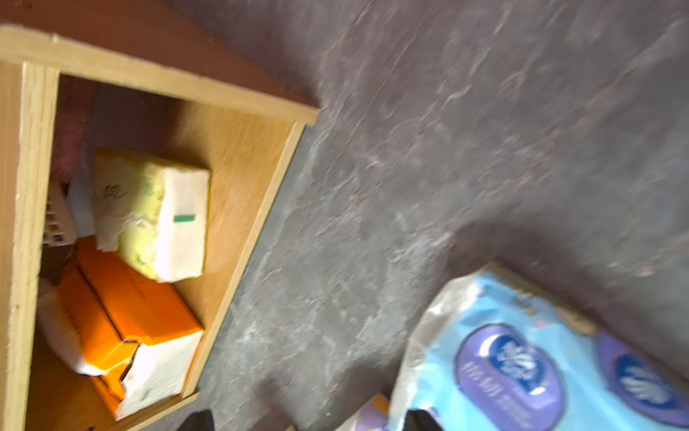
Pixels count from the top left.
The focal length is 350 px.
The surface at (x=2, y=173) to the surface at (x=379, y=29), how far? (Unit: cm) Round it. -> They're about 22 cm apart.
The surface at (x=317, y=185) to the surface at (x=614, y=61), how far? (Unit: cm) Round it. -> They're about 17 cm apart.
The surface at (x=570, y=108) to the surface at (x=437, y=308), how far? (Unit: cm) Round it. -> They're about 11 cm apart.
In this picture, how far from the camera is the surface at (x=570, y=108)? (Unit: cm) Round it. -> About 18 cm.
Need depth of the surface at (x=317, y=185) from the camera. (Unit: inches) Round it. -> 10 in from the camera.
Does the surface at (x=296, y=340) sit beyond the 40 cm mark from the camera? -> no
